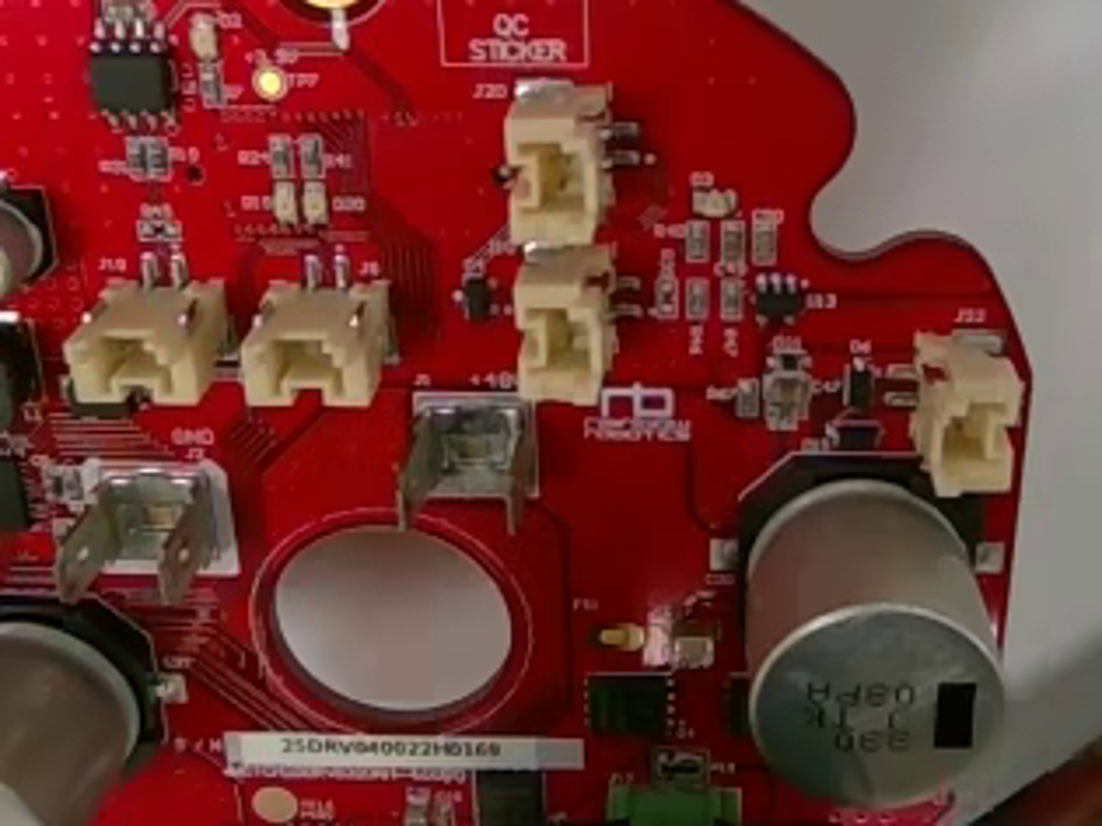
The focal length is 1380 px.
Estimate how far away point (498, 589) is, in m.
0.106
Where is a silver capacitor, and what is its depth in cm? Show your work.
Location: (869, 645)
Endpoints: (863, 479), (882, 808)
Size in the image = sqrt((882 - 863)**2 + (808 - 479)**2) = 330 px
Real size ~ 2.3 cm
Distance from the camera = focal length * real size / size in the image = 1380 * 2.3 / 330 = 9.6 cm
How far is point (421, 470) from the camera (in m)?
0.098
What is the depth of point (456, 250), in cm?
9.6
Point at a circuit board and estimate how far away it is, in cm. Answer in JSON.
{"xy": [215, 246], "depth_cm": 9.6}
